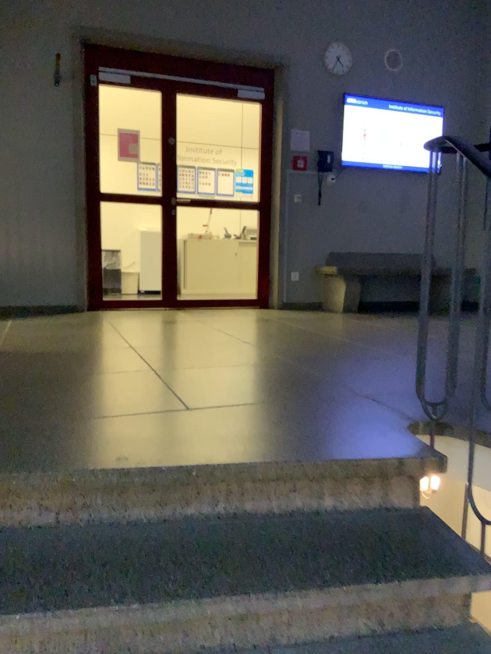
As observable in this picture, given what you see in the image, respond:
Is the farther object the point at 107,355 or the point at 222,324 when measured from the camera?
the point at 222,324

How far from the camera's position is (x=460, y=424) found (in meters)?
1.69

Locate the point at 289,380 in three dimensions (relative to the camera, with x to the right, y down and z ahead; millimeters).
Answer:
(199, 272, 2445)

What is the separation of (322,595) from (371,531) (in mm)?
296

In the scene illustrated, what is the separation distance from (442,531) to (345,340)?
2.21 meters

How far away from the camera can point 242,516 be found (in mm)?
1502

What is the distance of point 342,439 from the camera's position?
65.8 inches

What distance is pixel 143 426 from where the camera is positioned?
1754 mm

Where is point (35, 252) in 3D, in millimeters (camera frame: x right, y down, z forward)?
(-1832, -588, 4809)

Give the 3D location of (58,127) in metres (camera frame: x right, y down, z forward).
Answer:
(-1.60, -1.66, 4.73)

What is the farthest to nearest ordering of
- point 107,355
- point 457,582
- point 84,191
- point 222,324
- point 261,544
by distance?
1. point 84,191
2. point 222,324
3. point 107,355
4. point 261,544
5. point 457,582

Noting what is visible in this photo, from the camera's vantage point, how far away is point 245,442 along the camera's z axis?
1635 millimetres

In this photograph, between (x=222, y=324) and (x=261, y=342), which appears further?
(x=222, y=324)

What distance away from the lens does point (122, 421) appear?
5.92 ft

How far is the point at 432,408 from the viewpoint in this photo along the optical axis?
1678 mm

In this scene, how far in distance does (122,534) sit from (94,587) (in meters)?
0.22

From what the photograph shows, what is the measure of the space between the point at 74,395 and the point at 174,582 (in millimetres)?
1080

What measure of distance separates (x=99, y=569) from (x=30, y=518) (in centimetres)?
28

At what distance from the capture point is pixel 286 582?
4.05 ft

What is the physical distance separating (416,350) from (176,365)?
1.24 metres

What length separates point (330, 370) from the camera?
2676 millimetres

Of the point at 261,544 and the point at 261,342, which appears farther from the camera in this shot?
the point at 261,342

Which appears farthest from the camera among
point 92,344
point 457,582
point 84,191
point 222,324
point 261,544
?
point 84,191
